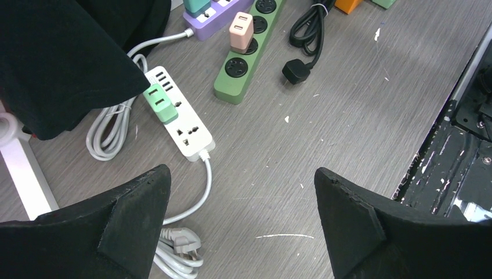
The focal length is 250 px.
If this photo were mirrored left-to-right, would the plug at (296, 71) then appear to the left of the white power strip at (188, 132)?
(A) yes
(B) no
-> A
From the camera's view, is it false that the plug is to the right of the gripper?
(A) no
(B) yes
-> A
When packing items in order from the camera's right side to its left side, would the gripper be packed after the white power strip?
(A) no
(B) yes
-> A
